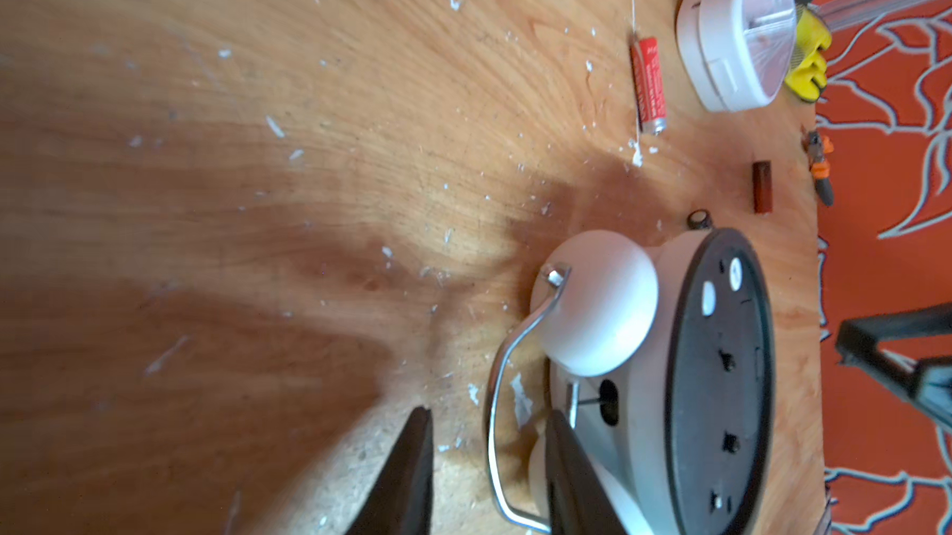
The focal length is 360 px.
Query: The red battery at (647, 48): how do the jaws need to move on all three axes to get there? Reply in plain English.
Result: The fingertips need to go 3.2 inches to the right, 3.2 inches up and 6.1 inches forward.
